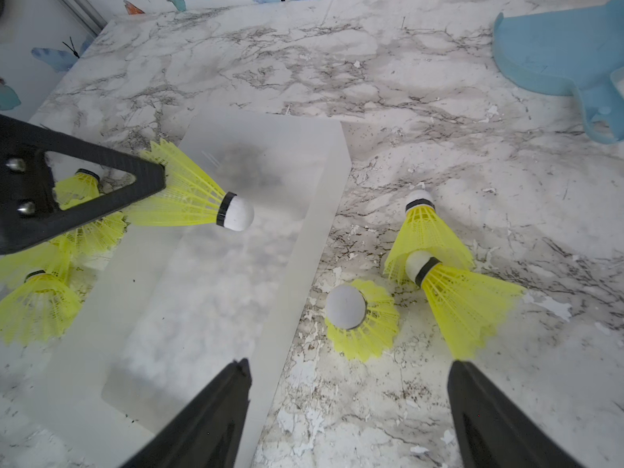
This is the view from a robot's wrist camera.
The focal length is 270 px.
Relative to the jaws and in their own frame, the blue dustpan is 23 centimetres to the right, 12 centimetres up and 27 centimetres forward.
The forward offset of the neon yellow-green plastic shuttlecock at column 36, row 311 from the gripper's fingertips along the gripper's pointing direction is 15 centimetres.
The approach-axis offset between the TCP and the pinched shuttlecock at column 361, row 313 is 6 centimetres.
